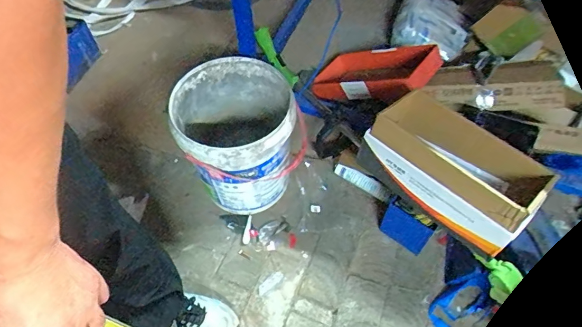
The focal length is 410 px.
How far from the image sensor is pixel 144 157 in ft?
4.674

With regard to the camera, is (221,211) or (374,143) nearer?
(374,143)

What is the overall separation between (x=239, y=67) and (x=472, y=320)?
901 mm

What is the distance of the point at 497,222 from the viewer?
0.857 m

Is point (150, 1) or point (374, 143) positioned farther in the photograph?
point (150, 1)

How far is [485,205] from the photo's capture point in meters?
0.863

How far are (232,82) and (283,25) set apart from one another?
0.980 metres

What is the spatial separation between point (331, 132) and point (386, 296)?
491mm

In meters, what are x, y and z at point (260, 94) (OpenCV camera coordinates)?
(-0.088, -0.199, 1.177)

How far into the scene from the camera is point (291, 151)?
129.2cm

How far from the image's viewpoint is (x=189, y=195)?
4.323 feet

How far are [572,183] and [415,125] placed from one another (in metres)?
0.494

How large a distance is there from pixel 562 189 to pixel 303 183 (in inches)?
29.28

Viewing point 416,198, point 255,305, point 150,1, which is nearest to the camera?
point 416,198

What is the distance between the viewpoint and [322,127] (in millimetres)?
1265

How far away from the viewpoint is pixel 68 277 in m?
0.390

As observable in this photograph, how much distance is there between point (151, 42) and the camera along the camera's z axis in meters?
1.800

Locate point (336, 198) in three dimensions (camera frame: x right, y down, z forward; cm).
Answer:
(14.0, 10.6, 125.0)

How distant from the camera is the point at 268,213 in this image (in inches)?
48.57

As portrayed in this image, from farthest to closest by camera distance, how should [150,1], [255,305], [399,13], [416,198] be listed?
1. [150,1]
2. [399,13]
3. [255,305]
4. [416,198]

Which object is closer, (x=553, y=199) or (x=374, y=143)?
(x=374, y=143)

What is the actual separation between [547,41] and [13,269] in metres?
1.536

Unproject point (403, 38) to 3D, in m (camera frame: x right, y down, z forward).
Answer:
(0.419, -0.467, 1.524)
